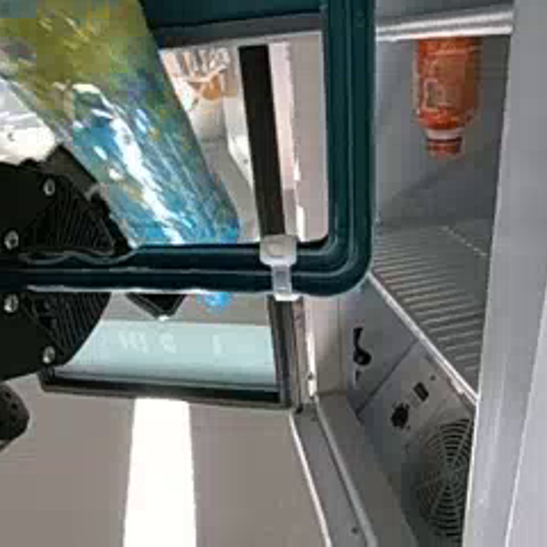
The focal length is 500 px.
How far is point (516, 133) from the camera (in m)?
0.211
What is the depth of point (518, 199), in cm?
22.0
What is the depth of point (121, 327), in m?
0.935
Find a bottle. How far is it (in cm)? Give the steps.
Pixel: (447, 55)
Endpoints: (415, 96), (477, 96)
Apparent size = 477 - 415 = 62 px
Physical size: about 6.1 cm
Depth = focal length * physical size / apparent size = 500 * 6.1 / 62 = 49.2 cm
